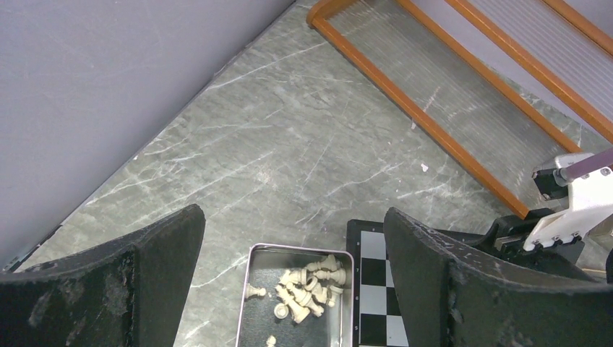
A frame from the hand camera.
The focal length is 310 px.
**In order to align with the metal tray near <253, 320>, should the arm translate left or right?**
left

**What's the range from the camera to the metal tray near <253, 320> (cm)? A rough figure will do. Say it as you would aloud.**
thirty-five centimetres

